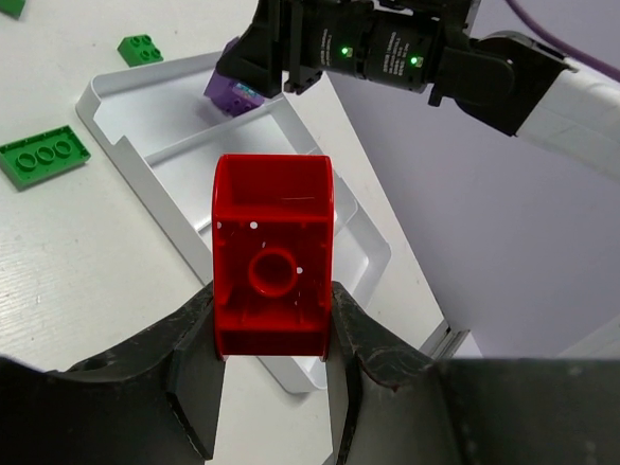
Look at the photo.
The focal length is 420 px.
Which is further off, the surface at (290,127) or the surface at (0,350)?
the surface at (290,127)
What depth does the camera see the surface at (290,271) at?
12.1 centimetres
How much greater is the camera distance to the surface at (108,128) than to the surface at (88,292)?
6.6 centimetres
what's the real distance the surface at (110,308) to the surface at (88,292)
2.1 centimetres
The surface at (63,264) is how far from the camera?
31.1 centimetres
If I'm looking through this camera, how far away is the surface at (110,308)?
32.6 centimetres
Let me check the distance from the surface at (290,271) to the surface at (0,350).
25.4 centimetres
